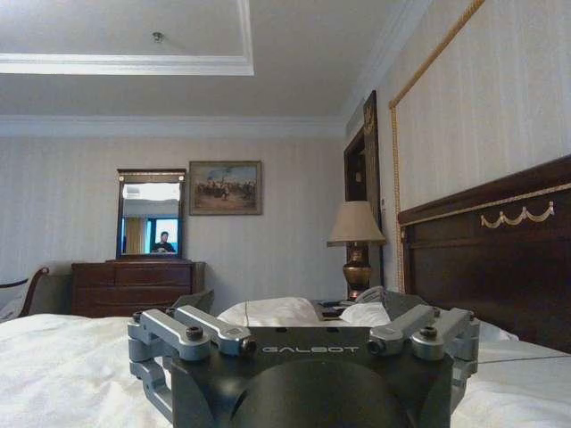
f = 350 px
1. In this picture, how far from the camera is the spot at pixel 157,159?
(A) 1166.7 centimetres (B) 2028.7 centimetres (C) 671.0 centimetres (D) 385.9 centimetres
(D)
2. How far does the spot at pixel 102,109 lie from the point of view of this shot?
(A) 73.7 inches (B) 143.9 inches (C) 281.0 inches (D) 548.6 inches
(B)
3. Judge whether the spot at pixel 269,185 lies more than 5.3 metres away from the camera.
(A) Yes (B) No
(B)
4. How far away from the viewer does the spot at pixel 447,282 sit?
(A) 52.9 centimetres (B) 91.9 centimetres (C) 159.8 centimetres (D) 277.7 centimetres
(C)
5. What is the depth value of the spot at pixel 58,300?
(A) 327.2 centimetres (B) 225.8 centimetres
(A)
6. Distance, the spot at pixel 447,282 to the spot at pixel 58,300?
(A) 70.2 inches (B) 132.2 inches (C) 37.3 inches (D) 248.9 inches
(B)
